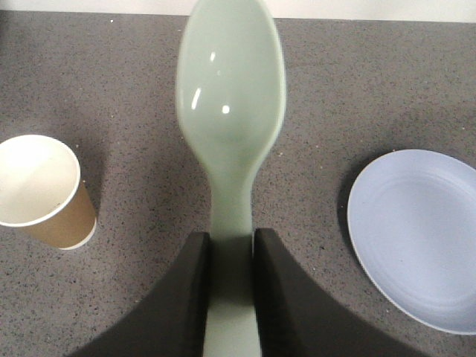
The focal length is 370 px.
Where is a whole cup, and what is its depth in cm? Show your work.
Location: (44, 195)
Edges: (48, 137), (48, 244)
Apparent size = 244 - 137 = 107 px
Physical size ≈ 10.9 cm
Distance from the camera = focal length × physical size / apparent size = 370 × 10.9 / 107 = 37.7 cm
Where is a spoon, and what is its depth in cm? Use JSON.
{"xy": [230, 88], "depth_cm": 15.7}
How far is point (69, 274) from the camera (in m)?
0.415
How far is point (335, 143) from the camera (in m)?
0.525
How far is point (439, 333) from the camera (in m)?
0.417
